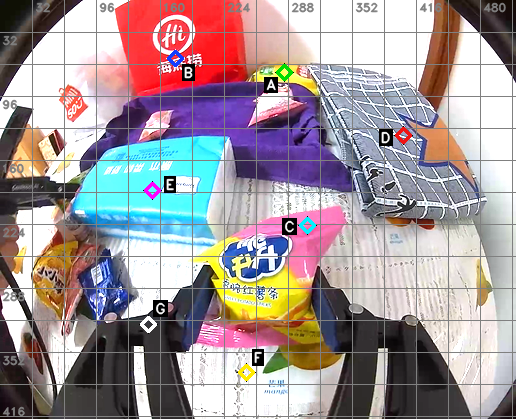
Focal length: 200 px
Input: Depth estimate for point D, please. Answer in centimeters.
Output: ~22.9 cm
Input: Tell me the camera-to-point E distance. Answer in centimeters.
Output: ~12.7 cm
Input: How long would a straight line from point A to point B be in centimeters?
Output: ~20.7 cm
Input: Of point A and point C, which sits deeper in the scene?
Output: Point A
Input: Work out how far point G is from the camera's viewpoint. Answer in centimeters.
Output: ~6.2 cm
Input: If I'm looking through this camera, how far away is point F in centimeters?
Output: ~10.9 cm
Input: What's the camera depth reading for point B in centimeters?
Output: ~24.4 cm
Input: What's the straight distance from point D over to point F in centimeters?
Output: ~35.1 cm
